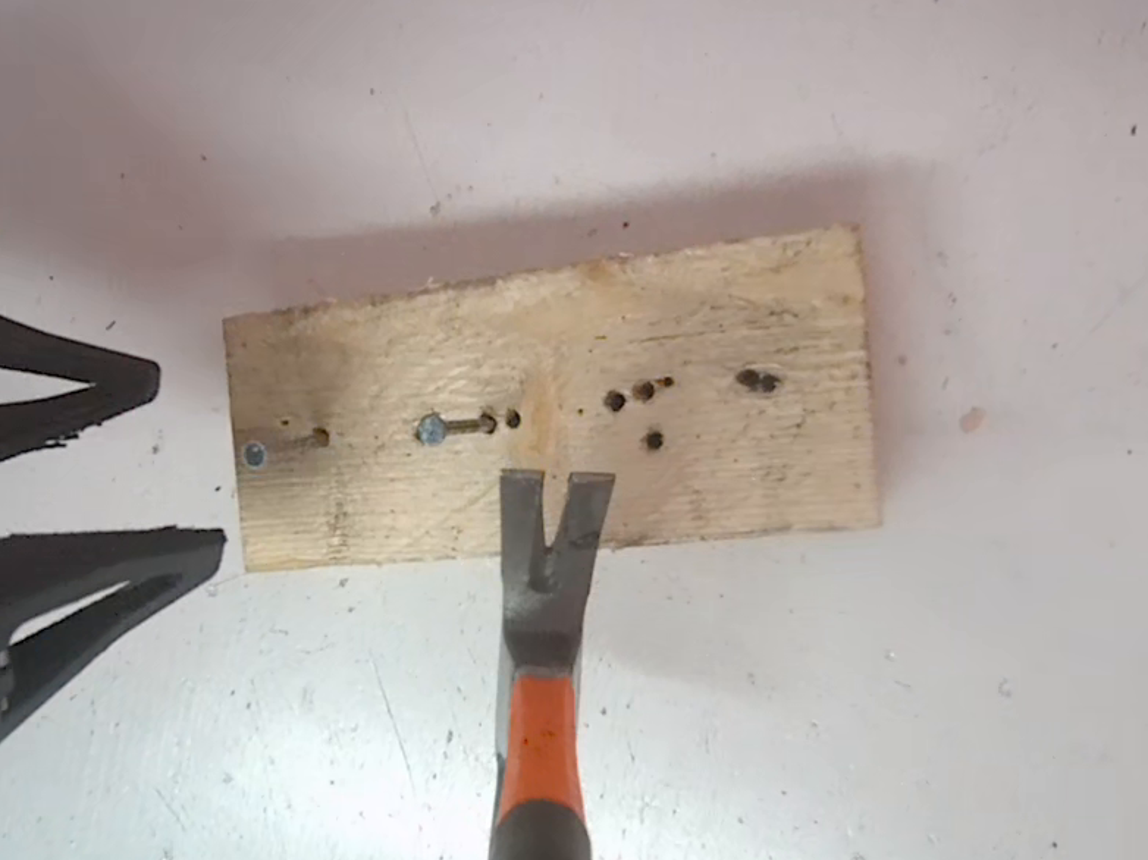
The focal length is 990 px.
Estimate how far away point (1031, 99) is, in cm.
29.4
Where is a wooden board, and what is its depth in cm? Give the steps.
Location: (721, 338)
Opposite edges: (231, 423), (869, 375)
Size in the image = √((869 - 231)² + (423 - 375)²) = 640 px
True size ≈ 20.0 cm
Depth = focal length × true size / size in the image = 990 × 20.0 / 640 = 30.9 cm
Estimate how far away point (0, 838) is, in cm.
40.7
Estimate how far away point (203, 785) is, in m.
0.379
